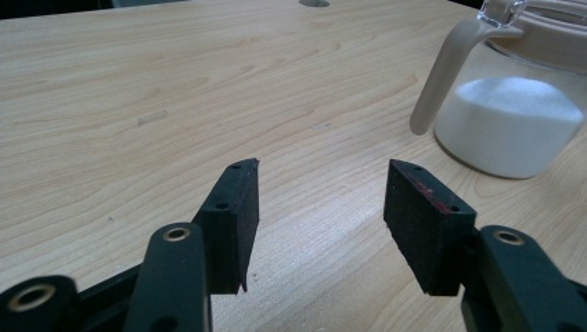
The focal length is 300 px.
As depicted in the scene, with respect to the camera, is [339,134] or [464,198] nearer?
[464,198]

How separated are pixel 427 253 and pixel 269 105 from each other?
192 millimetres

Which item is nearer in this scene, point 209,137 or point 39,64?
point 209,137

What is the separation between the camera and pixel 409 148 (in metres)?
0.22

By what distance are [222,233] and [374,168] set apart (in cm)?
14.6

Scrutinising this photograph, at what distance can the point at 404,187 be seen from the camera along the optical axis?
90mm

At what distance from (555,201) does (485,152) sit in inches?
2.01

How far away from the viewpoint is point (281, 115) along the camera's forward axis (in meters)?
0.24

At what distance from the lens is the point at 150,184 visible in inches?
6.91

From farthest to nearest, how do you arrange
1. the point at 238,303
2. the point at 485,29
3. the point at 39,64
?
1. the point at 39,64
2. the point at 485,29
3. the point at 238,303

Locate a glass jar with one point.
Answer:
(511, 118)

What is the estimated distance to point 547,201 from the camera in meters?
0.19

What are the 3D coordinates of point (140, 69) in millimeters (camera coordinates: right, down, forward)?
(-142, -90, 277)

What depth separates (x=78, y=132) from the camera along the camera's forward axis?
20.5cm

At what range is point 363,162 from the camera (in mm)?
202

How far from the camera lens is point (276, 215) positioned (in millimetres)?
166

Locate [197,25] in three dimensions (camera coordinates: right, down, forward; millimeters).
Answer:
(-119, -174, 369)

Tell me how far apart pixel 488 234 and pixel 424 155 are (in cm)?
15.6
